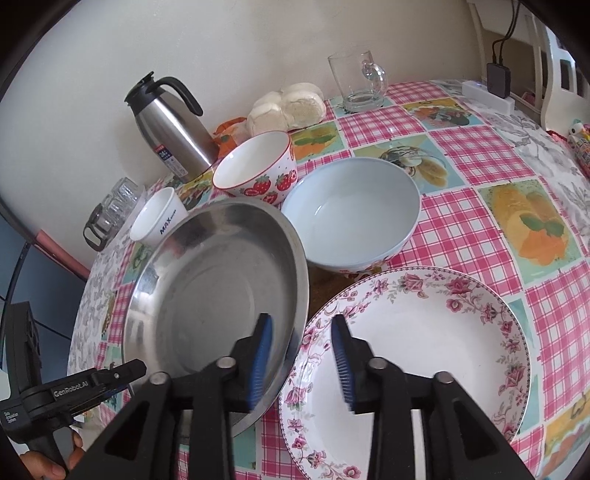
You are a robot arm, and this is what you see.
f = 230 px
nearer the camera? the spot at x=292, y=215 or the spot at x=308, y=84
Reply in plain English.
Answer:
That would be the spot at x=292, y=215.
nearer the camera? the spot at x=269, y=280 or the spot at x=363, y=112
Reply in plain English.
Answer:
That would be the spot at x=269, y=280.
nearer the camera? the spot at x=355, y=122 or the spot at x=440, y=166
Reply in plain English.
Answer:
That would be the spot at x=440, y=166.
